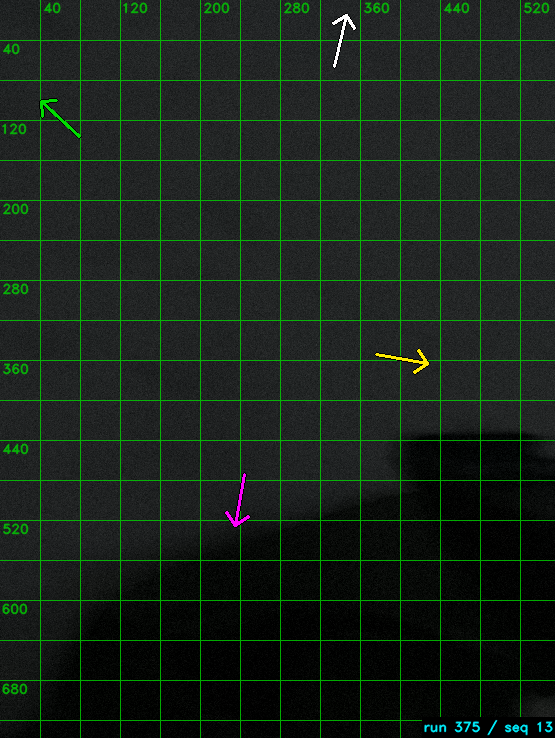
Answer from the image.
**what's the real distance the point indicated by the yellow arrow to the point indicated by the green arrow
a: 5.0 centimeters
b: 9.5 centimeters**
b

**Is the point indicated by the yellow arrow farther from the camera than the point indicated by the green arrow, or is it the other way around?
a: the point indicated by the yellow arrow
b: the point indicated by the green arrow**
a

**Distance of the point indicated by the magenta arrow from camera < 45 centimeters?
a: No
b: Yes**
b

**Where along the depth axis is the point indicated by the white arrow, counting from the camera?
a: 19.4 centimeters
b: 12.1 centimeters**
a

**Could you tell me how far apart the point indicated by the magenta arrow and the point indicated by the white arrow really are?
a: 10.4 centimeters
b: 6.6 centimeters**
a

